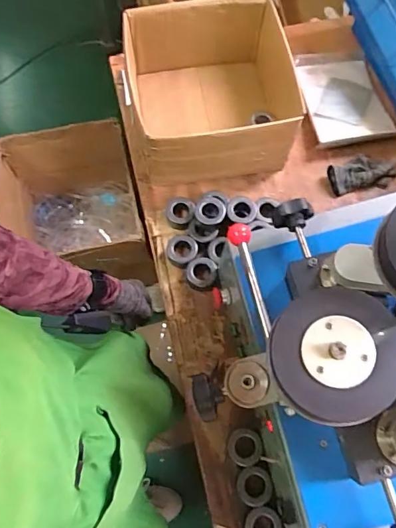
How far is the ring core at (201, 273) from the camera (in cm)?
88.6
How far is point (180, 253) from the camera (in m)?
0.885
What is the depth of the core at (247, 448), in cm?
77.7
